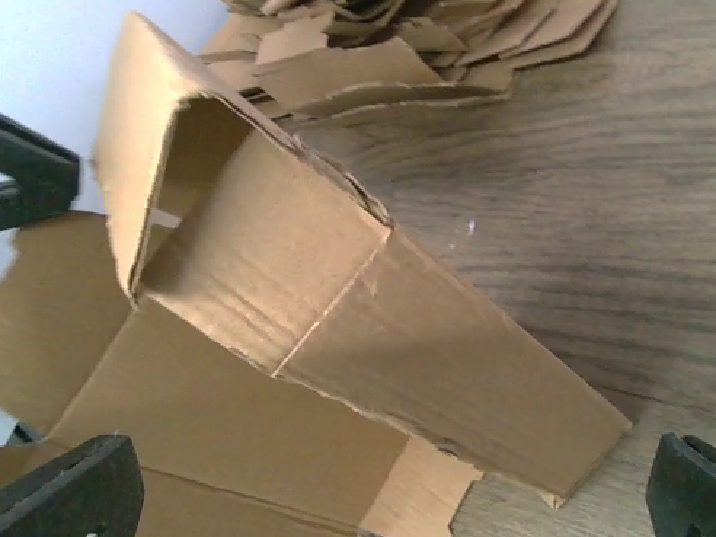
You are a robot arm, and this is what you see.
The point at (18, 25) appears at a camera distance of 0.676 meters.
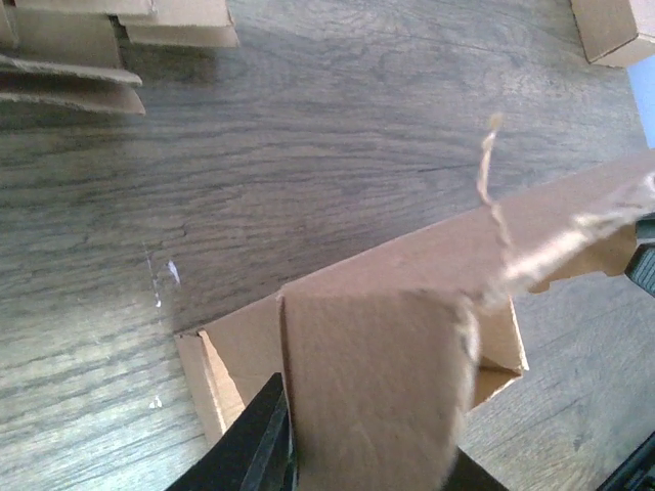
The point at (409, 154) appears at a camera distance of 0.301 meters.
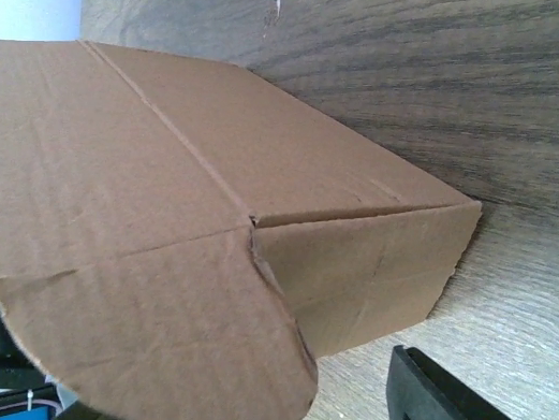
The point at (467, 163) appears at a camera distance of 0.148 meters.
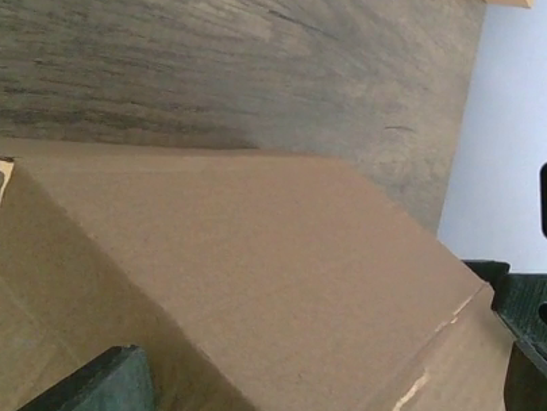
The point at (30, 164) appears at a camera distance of 0.125 meters.
